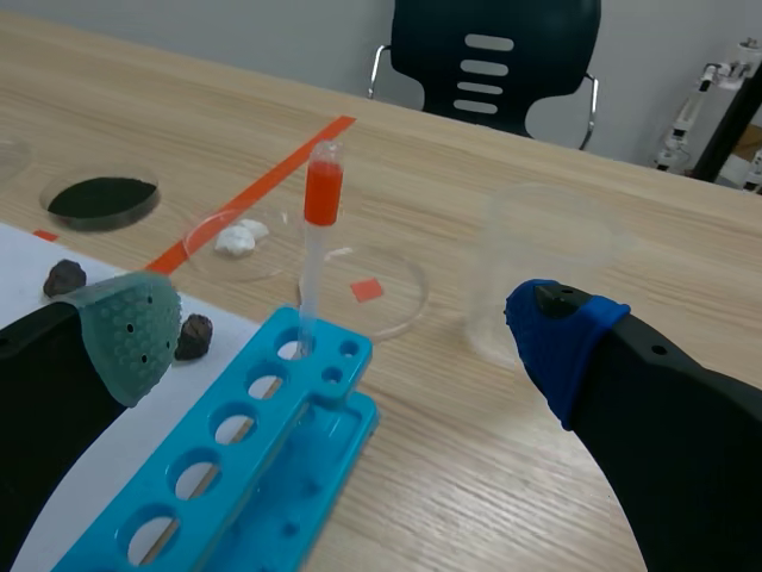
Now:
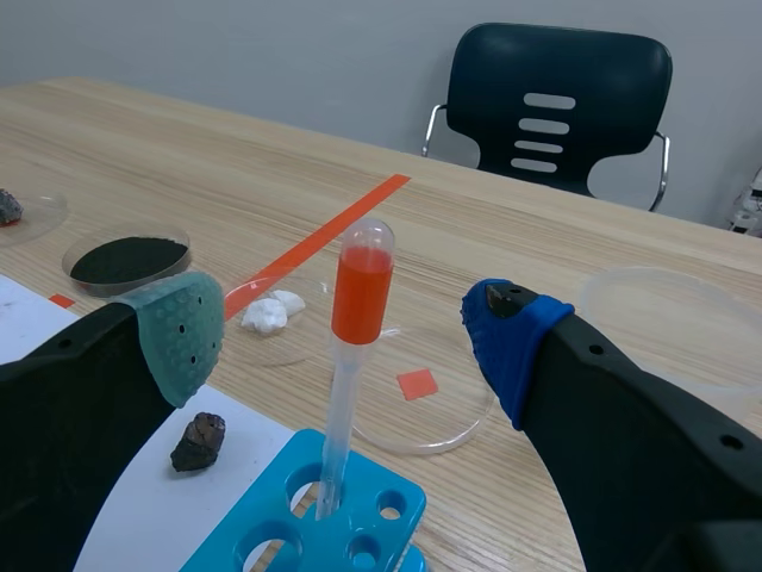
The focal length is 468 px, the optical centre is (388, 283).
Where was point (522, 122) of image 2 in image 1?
[463, 63]
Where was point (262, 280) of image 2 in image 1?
[228, 213]
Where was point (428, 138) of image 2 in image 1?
[373, 80]
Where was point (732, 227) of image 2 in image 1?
[656, 164]
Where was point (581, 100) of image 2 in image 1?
[519, 42]
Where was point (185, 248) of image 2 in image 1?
[153, 187]
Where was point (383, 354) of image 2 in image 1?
[338, 268]
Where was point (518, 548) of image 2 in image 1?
[444, 397]
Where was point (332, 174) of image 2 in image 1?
[283, 116]
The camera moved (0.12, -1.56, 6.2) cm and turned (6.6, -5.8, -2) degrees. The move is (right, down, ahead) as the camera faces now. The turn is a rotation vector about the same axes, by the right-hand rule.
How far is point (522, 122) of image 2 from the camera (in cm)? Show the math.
Match in image 1: (463, 63)
Lens distortion: small
Without the rotation = (463, 63) rotated by (-6.6, 5.8, 2) degrees = (515, 125)
Shift in x = 515 - 522 = -7 px, too small to triangulate
Depth ≈ 107.6 cm
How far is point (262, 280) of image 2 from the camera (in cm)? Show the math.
Match in image 1: (228, 213)
Lens distortion: small
Without the rotation = (228, 213) rotated by (-6.6, 5.8, 2) degrees = (282, 264)
Shift in x = 282 - 262 = 20 px
Pixels from centre = 282 - 388 = -106 px
Depth = (focal length × move right - pixels from centre × move ahead) / shift = (468 × 0.12 - (-106) × 6.2) / 20 = (56.16 - (-657.2)) / 20 = 713.36 / 20 = 35.7 cm
